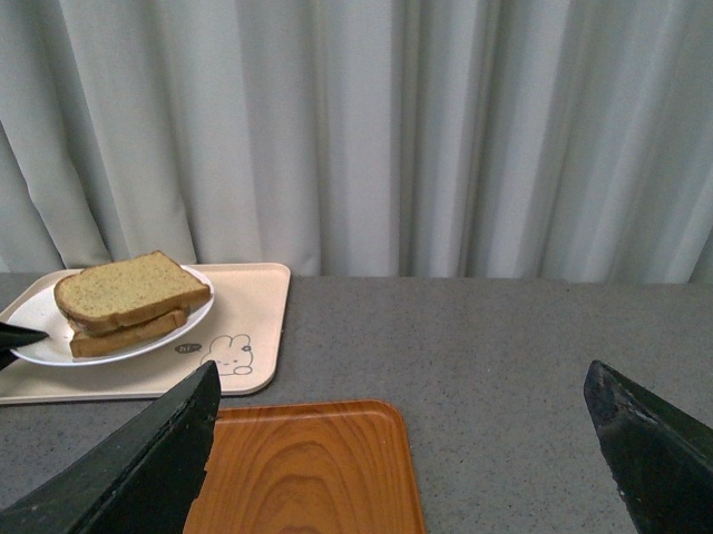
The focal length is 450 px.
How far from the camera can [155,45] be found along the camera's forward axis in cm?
53.1

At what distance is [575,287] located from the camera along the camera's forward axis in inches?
26.29

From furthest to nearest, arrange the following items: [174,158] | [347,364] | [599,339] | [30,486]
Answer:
[174,158], [599,339], [347,364], [30,486]

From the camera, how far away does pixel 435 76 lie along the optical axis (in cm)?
57.3

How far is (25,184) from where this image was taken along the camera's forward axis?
2.009ft

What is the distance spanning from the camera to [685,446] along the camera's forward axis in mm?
72

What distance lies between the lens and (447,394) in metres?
0.47

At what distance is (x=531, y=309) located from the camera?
61.5 cm

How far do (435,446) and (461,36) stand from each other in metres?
0.47

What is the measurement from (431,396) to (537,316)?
0.726 feet

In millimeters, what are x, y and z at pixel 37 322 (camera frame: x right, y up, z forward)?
(-415, -64, 570)

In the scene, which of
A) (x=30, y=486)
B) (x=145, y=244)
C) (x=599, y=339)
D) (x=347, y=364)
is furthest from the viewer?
(x=145, y=244)

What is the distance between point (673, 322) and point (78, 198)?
2.745 feet

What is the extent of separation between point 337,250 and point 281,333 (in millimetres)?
179

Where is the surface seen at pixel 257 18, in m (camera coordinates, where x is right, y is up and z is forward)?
(-0.114, 0.293, 0.507)

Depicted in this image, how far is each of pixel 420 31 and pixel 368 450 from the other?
0.49 m

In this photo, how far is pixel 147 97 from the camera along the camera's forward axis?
0.55 metres

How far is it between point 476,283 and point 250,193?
0.36m

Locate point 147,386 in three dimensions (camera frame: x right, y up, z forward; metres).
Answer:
(-0.229, -0.125, 0.482)

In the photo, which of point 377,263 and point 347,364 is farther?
point 377,263

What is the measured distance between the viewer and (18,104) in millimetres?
541

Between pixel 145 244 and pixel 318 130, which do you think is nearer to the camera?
pixel 318 130

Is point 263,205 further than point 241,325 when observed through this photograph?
Yes
